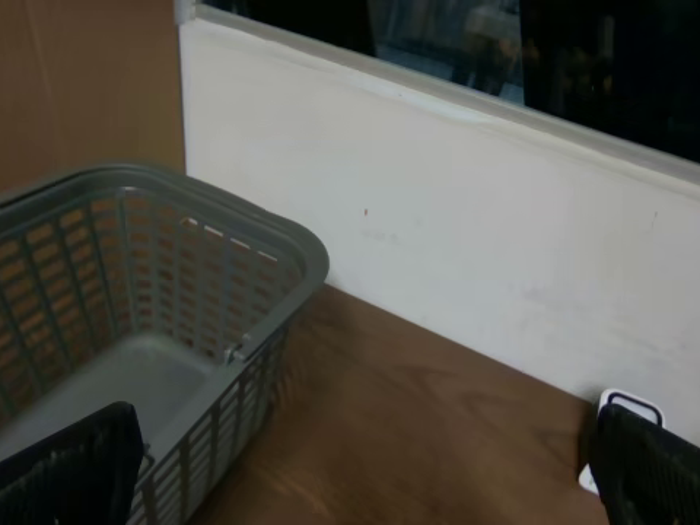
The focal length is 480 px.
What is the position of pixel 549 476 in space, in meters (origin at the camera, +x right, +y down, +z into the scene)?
(0.266, 0.285, 0.620)

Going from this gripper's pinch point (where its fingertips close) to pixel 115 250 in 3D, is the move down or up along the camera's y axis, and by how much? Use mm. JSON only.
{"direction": "up", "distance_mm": 49}

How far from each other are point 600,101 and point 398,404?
1.563ft

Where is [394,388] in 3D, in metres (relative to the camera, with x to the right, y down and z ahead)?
(0.066, 0.185, 0.693)

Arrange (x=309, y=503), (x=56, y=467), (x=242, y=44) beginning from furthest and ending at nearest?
(x=242, y=44), (x=309, y=503), (x=56, y=467)

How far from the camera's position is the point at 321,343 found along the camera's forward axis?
740mm

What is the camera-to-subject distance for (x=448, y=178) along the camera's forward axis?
64.4 centimetres

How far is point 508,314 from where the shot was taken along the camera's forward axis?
0.71 metres

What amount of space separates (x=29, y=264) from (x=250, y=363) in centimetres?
28.3

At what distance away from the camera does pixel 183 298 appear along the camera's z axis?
24.38 inches

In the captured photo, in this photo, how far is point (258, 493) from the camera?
0.55 meters

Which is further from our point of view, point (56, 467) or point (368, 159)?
point (368, 159)

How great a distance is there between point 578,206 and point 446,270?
211 mm

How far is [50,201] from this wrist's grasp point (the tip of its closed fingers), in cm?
49.2

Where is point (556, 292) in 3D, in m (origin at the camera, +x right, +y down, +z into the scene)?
(0.292, 0.042, 0.660)

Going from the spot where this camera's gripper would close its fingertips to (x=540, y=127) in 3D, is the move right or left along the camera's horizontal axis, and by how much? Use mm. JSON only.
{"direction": "right", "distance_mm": 230}

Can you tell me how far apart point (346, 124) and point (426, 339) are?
1.196 feet

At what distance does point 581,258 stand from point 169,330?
0.56m

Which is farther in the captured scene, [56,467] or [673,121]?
[673,121]

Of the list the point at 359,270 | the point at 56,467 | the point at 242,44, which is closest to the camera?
the point at 56,467

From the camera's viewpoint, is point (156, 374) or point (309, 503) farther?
point (156, 374)

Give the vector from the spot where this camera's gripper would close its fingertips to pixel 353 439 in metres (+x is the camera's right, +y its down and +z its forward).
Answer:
(0.004, 0.198, 0.522)

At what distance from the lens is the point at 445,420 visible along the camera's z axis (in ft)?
2.18

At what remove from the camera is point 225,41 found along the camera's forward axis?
687 millimetres

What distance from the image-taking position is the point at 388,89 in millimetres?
618

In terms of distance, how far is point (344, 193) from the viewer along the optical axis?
73.3cm

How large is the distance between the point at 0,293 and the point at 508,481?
0.62 m
